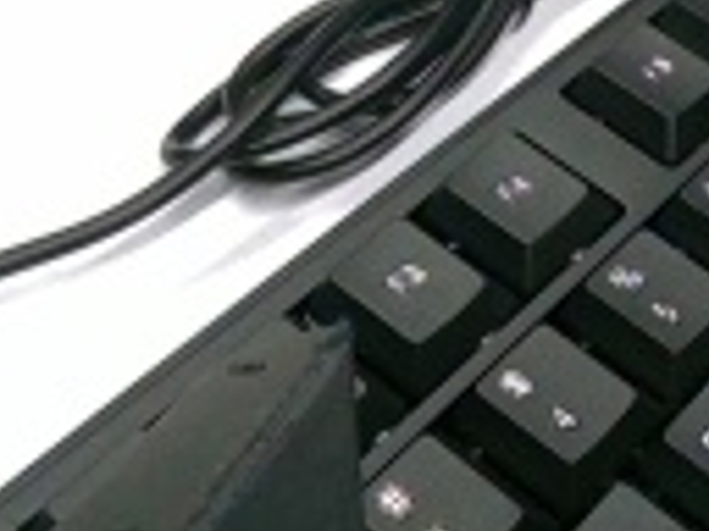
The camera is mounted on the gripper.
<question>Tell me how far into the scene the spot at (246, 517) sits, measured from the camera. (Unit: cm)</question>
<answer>About 7.7cm from the camera.</answer>
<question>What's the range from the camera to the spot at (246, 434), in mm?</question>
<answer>Depth: 82mm.</answer>
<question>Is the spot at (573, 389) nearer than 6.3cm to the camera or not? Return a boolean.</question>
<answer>False</answer>
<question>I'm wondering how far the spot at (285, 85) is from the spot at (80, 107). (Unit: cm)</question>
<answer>Around 3.3cm.</answer>
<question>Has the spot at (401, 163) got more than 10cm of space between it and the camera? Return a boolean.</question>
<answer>True</answer>
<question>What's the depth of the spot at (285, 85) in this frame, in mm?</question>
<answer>Roughly 176mm from the viewpoint.</answer>
